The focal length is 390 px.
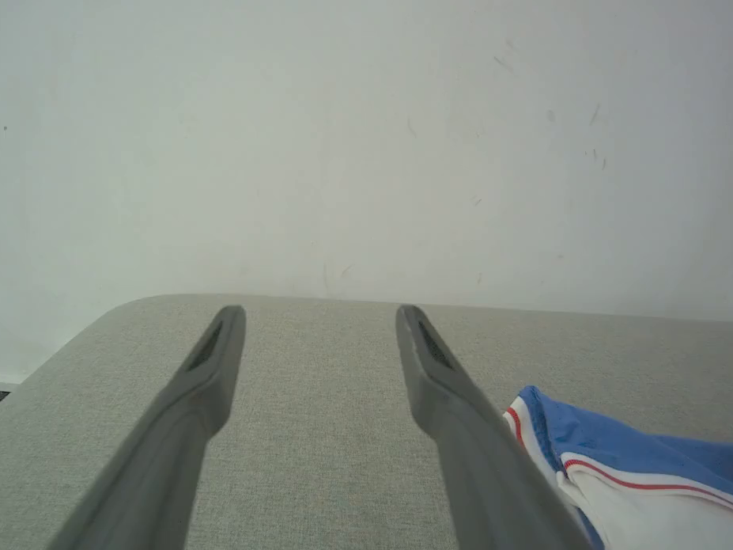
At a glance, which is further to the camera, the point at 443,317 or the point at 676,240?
the point at 676,240

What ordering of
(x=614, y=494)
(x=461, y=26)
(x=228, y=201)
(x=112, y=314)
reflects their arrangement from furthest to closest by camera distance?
(x=228, y=201)
(x=461, y=26)
(x=112, y=314)
(x=614, y=494)

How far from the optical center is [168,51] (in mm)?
548

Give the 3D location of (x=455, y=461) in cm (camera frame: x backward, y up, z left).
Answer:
(-7.2, -3.5, -1.6)

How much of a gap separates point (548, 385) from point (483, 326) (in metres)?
0.124

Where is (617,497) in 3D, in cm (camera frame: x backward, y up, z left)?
(-23.2, -13.3, -15.0)

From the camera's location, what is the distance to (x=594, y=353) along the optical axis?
1.390 ft

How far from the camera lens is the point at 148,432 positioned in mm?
63

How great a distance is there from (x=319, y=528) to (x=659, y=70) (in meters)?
0.725

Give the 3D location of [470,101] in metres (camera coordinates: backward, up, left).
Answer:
(-0.588, 0.254, -0.151)

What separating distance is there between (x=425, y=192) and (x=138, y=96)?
46.6 cm

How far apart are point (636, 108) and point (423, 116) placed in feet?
1.027

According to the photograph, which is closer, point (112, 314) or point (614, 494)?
point (614, 494)

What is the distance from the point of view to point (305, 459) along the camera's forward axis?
0.262m

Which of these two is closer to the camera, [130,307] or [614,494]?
[614,494]

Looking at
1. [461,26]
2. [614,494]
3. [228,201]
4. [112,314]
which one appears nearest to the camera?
[614,494]

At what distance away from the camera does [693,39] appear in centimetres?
56.5

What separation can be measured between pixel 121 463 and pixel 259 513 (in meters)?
0.207

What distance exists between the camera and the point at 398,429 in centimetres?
29.4

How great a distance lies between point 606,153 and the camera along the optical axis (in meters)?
0.618

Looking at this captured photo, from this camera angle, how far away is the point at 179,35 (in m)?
0.540

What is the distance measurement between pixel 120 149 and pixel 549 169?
2.223 feet

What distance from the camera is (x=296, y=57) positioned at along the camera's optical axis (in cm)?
55.8
